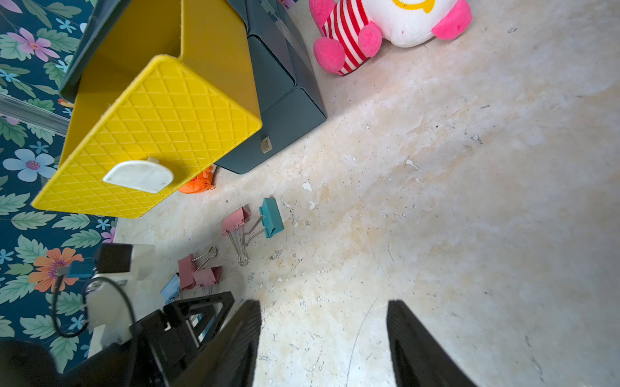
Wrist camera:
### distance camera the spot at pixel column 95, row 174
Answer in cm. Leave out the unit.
15.9

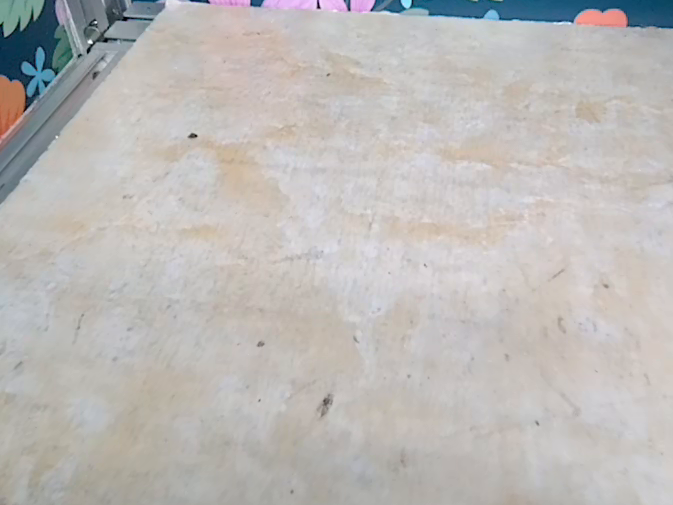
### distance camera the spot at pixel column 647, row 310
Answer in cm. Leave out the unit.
24.9

